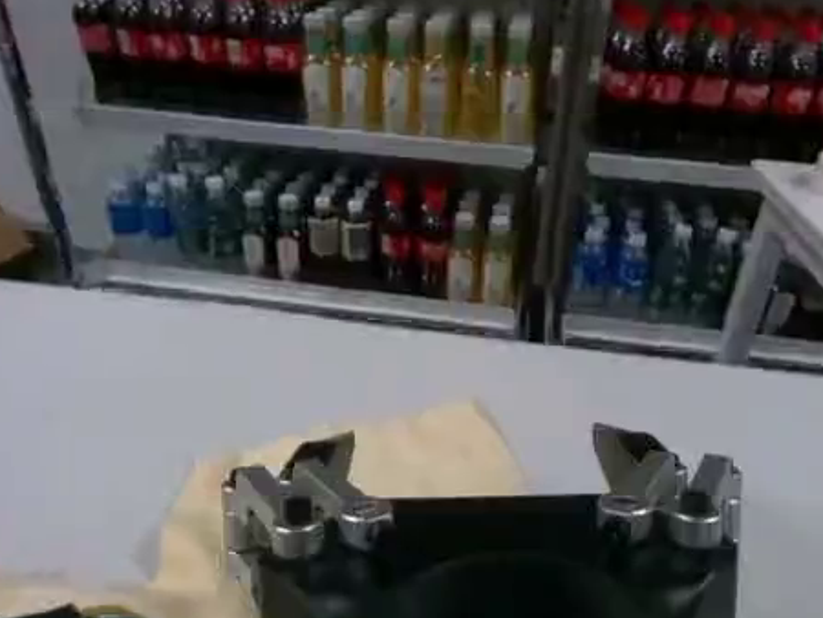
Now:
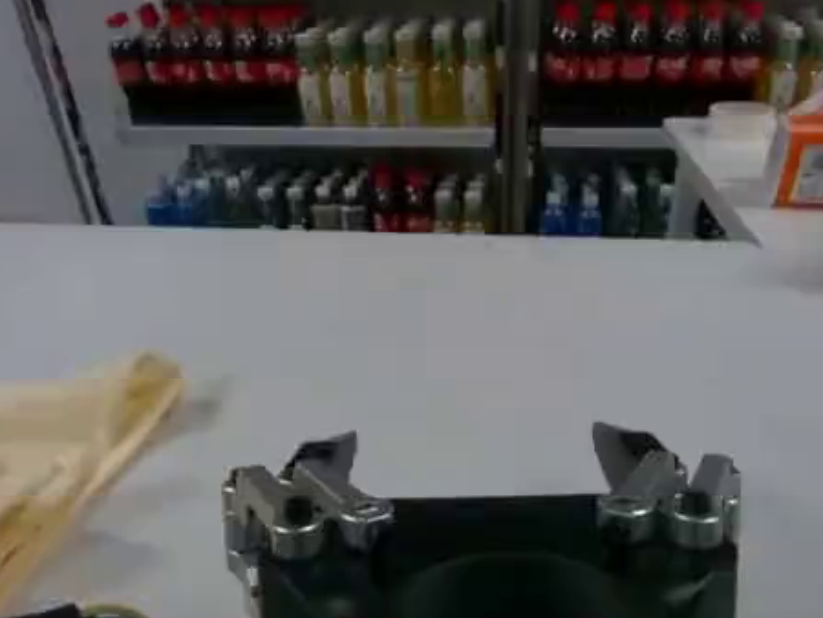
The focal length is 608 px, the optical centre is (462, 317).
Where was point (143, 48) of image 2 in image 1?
[114, 11]
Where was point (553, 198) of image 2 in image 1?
[593, 233]
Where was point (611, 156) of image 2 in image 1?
[661, 188]
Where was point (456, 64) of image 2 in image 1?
[495, 68]
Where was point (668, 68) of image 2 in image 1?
[747, 96]
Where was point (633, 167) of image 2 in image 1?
[681, 201]
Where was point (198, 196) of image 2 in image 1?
[172, 195]
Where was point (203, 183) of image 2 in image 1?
[179, 180]
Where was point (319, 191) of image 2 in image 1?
[317, 201]
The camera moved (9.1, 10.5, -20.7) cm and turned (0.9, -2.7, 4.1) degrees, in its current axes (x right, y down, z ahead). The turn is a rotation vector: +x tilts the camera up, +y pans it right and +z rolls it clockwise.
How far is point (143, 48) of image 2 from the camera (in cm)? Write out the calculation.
In image 1: (114, 11)
Lens distortion: small
With the camera's turn undone = (114, 11) rotated by (-0.9, 2.7, -4.1) degrees = (134, 54)
Disparity in x = 134 - 143 = -9 px, too small to triangulate
Depth ≈ 133.4 cm
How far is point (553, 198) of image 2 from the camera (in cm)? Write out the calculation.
In image 1: (593, 233)
Lens distortion: small
With the camera's turn undone = (593, 233) rotated by (-0.9, 2.7, -4.1) degrees = (617, 232)
Disparity in x = 617 - 553 = 64 px
Pixels from centre = 617 - 462 = 155 px
Depth = (focal length × move right - pixels from centre × move ahead) / disparity = (608 × 9.1 - 155 × (-20.7)) / 64 = (5532.8 - (-3208.5)) / 64 = 8741.3 / 64 = 136.6 cm
